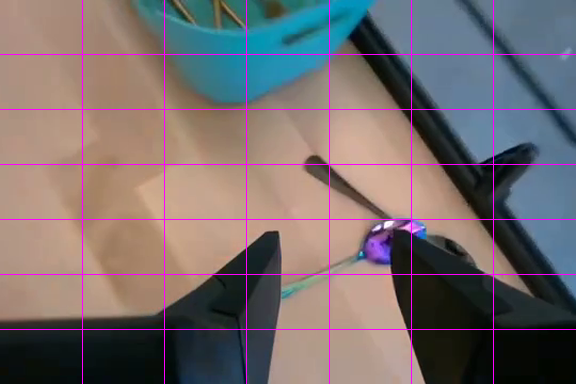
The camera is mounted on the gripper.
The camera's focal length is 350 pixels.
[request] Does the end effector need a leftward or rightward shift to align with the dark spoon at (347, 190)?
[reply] right
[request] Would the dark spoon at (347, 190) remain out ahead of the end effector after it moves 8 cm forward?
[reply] yes
